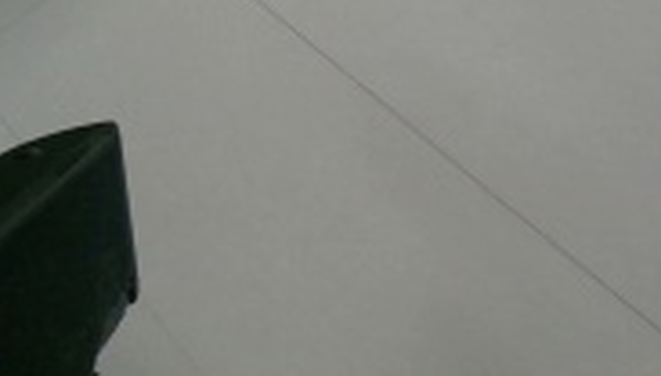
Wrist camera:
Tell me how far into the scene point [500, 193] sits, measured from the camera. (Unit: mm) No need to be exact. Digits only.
225

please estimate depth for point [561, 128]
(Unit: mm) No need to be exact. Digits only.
228

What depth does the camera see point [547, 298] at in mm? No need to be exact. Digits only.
208

